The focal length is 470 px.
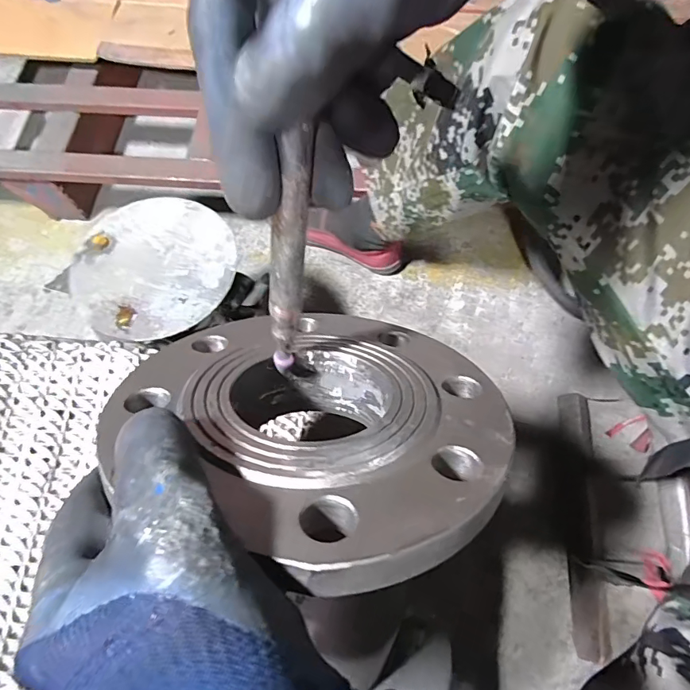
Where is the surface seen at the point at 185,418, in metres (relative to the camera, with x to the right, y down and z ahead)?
(-0.072, 0.033, 0.212)

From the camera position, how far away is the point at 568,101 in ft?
1.08

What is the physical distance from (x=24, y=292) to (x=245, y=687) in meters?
0.80

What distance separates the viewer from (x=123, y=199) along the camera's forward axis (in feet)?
2.61

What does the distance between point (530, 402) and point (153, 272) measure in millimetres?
521

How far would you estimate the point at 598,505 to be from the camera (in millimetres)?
625

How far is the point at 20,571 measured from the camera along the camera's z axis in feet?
1.39

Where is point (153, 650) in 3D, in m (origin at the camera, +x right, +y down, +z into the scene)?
(-0.051, 0.082, 0.125)

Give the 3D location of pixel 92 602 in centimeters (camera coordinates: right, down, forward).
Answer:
(-7.4, 7.6, 13.8)

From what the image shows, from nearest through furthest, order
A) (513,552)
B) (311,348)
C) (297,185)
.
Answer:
1. (297,185)
2. (311,348)
3. (513,552)

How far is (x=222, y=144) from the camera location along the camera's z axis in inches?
6.57

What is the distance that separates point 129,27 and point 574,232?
2.560ft

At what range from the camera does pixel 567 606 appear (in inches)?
22.81

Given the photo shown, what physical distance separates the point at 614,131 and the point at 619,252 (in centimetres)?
8.7

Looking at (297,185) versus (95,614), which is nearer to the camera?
(95,614)

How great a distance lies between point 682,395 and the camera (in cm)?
36.6

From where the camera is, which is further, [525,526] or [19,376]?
[525,526]

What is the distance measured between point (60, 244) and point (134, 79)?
301mm

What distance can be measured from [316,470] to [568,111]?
31.3 cm

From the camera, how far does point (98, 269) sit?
477mm

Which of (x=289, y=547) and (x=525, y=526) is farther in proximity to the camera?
(x=525, y=526)

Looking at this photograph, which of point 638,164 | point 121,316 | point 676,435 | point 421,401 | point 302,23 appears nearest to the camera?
point 302,23

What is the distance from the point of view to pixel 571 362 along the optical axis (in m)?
0.69
